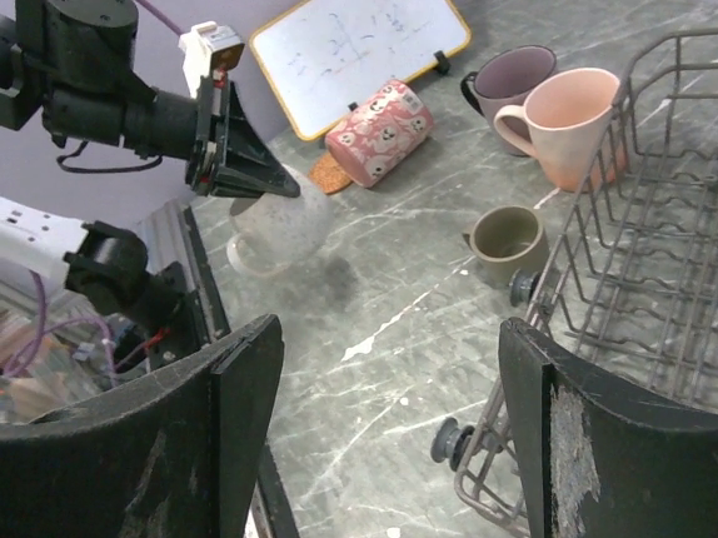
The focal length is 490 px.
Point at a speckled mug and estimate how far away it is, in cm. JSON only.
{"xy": [282, 230], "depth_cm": 48.4}
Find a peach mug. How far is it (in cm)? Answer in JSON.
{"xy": [566, 111], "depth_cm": 49.1}
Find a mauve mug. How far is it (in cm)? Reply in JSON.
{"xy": [518, 70], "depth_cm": 55.6}
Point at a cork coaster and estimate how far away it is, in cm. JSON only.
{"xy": [327, 174], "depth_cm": 70.4}
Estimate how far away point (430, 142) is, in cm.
65.5
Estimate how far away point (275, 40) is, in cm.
76.9
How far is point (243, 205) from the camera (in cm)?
50.0
